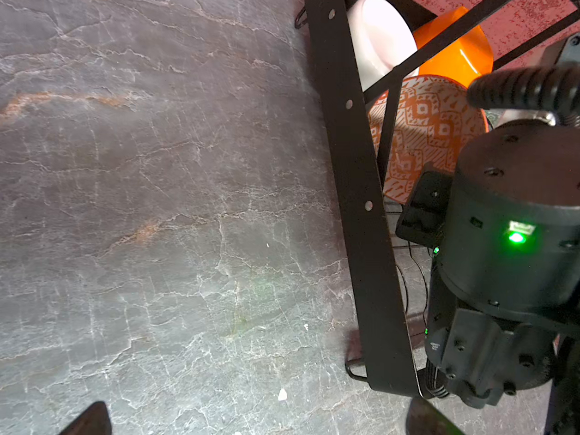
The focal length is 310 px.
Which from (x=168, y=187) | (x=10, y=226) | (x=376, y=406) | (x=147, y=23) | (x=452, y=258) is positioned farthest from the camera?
(x=376, y=406)

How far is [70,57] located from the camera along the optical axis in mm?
225

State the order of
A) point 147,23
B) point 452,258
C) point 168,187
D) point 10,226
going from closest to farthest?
point 452,258 → point 10,226 → point 168,187 → point 147,23

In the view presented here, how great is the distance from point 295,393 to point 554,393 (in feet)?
0.575

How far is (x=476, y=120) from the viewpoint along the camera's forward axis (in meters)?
0.301

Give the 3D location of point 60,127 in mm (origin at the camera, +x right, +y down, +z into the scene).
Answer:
(-163, -59, 208)

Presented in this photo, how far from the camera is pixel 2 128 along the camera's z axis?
7.37 inches

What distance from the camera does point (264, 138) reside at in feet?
1.040

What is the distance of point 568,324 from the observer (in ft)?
0.455

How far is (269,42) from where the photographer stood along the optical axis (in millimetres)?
356

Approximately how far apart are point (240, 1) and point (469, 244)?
1.088 feet

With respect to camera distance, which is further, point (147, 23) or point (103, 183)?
point (147, 23)

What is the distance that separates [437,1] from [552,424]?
0.571 metres

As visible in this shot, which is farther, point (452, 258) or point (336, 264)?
point (336, 264)

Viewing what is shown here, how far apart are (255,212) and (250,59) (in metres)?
0.155

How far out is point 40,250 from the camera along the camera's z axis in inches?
7.18

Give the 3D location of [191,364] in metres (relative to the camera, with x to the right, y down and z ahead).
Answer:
(-0.074, 0.103, 0.220)

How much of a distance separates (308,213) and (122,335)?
0.658ft

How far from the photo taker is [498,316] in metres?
0.149

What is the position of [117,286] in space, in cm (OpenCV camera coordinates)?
(-12.1, 4.5, 20.4)

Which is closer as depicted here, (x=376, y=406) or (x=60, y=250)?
(x=60, y=250)

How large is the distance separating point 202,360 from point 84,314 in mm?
89

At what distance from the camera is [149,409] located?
19.6 cm
